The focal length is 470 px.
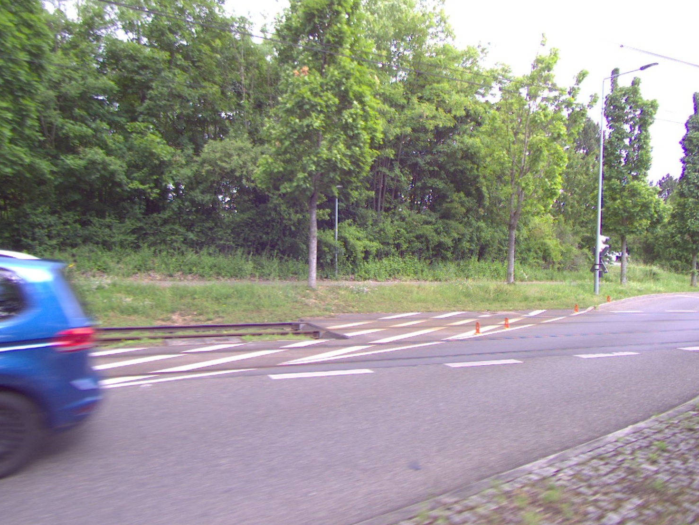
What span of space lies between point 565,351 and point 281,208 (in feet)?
44.1

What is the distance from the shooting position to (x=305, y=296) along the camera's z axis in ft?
49.4

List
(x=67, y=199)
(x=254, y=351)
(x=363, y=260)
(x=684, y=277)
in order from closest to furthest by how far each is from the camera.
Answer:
1. (x=254, y=351)
2. (x=67, y=199)
3. (x=363, y=260)
4. (x=684, y=277)

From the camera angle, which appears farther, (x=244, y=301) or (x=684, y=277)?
(x=684, y=277)

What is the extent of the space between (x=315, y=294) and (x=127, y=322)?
39.0 feet

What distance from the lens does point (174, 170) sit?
17.6 m

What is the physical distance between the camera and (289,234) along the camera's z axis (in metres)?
20.6

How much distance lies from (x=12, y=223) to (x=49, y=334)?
664 inches

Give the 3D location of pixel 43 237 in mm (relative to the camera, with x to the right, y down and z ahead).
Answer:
(-11321, -895, 16540)

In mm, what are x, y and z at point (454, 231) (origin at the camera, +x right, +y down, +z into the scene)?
(5408, -1514, 24897)

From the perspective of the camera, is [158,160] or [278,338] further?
[158,160]

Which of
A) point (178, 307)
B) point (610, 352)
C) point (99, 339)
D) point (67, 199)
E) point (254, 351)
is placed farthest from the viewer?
point (67, 199)

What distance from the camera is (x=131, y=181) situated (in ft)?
56.1

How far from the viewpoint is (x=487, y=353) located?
8.69 metres

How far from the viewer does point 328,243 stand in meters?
20.5

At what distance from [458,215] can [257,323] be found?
17736 mm

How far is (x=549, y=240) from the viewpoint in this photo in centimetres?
3207

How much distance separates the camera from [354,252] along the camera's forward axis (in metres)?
22.0

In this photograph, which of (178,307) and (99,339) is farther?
(178,307)

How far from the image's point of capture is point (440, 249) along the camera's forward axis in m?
25.8

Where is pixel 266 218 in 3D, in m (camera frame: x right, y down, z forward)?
(-3.69, -1.86, 20.44)

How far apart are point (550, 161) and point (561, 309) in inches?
249

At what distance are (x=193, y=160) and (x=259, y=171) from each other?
3.84 meters
